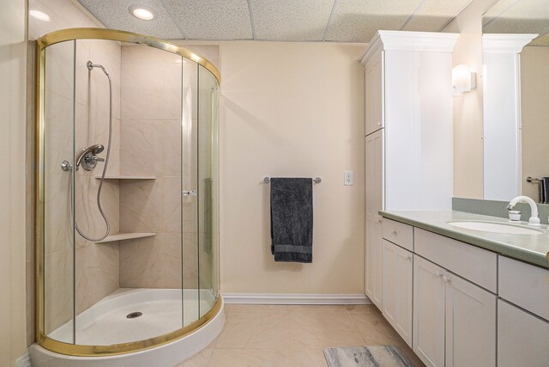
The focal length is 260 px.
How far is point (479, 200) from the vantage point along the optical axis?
1675mm

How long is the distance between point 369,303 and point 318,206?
36.0 inches

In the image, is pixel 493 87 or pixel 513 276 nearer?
pixel 513 276

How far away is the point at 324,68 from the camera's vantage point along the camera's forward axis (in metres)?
2.25

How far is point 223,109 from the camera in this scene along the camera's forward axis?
224 cm

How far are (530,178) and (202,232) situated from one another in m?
1.93

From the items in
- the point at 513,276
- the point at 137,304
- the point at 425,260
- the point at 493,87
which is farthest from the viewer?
the point at 137,304

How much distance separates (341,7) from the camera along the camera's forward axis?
1.80 metres

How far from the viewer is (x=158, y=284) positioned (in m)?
2.02

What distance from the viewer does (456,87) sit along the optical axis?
1860 mm

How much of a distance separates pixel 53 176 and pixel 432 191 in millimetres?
2398

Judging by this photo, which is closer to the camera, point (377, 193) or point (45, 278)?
point (45, 278)

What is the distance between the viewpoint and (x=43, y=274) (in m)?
1.46

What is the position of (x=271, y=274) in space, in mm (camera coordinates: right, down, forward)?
(-26, 772, 2248)

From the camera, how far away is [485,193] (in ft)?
5.39

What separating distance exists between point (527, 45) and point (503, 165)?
2.09ft

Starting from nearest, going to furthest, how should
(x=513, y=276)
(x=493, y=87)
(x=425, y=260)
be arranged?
(x=513, y=276) < (x=425, y=260) < (x=493, y=87)

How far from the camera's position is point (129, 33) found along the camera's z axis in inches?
60.4

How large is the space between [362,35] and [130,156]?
80.7 inches

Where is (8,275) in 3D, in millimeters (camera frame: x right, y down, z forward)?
(-1312, 452, 1304)

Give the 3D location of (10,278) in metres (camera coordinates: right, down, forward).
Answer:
(-1.31, 0.47, 1.32)

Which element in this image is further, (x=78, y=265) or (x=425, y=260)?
(x=78, y=265)

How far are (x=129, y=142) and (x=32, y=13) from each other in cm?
83
